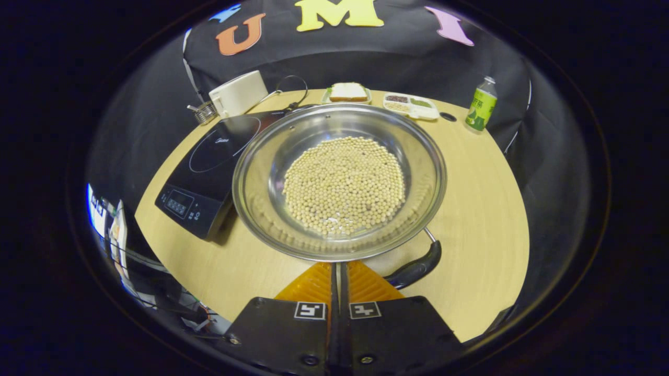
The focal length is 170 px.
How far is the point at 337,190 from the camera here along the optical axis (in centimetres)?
21.8

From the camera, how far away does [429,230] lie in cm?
20.8

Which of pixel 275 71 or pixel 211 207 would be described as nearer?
pixel 211 207

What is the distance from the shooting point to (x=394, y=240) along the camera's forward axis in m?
0.131

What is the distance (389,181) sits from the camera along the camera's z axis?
0.213 metres

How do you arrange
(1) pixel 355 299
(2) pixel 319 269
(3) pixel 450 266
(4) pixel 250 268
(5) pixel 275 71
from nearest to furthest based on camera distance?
1. (1) pixel 355 299
2. (2) pixel 319 269
3. (3) pixel 450 266
4. (4) pixel 250 268
5. (5) pixel 275 71

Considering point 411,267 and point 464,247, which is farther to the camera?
point 464,247

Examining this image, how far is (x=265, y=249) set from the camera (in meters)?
0.214

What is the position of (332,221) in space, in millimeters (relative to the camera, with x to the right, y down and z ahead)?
(-4, 39, 199)

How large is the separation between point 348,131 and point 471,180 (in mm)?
255

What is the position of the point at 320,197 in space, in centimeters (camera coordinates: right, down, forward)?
(-2.0, 0.8, 21.6)

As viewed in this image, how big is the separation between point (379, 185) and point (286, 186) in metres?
0.125

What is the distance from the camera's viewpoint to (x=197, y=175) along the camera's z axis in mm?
239

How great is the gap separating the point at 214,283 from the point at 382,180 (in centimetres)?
31.6

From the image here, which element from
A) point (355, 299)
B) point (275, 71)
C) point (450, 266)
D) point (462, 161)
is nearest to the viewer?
point (355, 299)

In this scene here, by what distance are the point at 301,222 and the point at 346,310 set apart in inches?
5.67

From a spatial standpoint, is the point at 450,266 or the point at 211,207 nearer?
the point at 450,266

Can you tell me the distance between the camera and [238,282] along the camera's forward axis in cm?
18.1

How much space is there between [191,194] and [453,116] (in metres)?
0.707

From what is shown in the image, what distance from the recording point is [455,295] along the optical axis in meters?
0.141

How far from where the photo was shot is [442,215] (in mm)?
219

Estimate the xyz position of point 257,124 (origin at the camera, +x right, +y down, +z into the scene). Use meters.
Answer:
(-0.179, -0.176, 0.326)

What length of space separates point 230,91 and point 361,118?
482 millimetres
